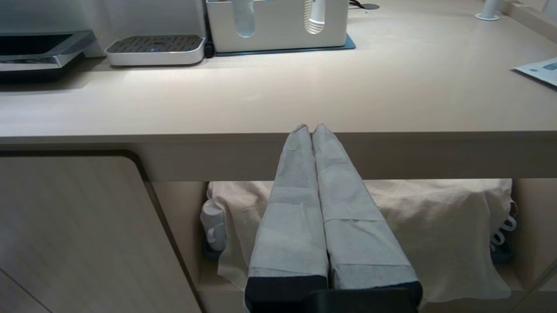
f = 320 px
Seen from the camera, the draped cloth @ (436, 218) lies at a depth of 29 in.
The depth of the spot at pixel (487, 40) is 27 in.
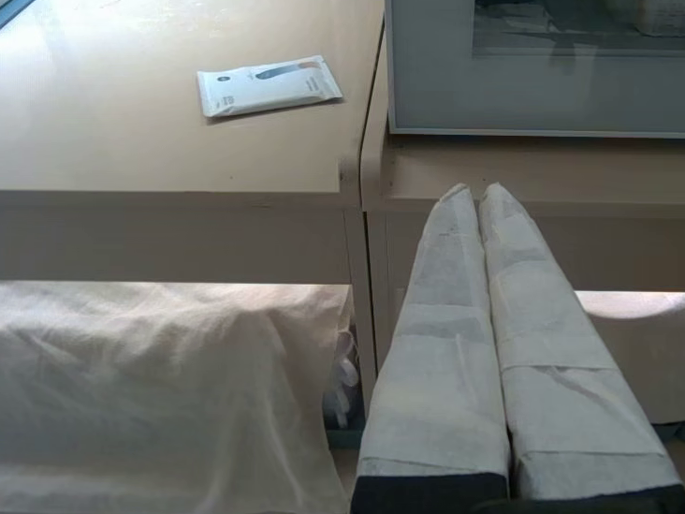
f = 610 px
Seen from the camera, the spot at pixel (140, 343) lies at a depth of 31 in.
The depth of the spot at pixel (66, 74) is 25 in.
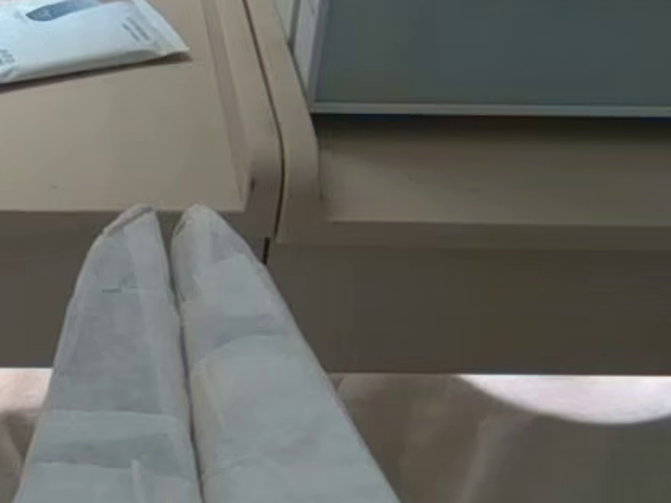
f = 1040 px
Seen from the camera, the spot at pixel (79, 39) lies at a depth of 22 in.
The depth of the spot at pixel (537, 350) is 22 in.
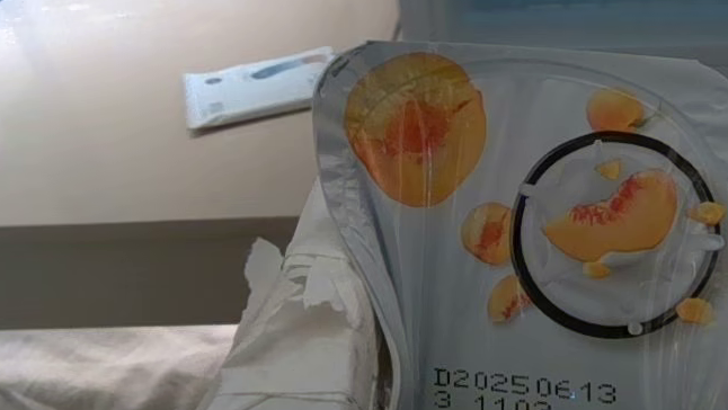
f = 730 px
Seen from the camera, the spot at pixel (68, 124) lies at a depth of 24 in.
The depth of the spot at pixel (55, 157) is 22 in.
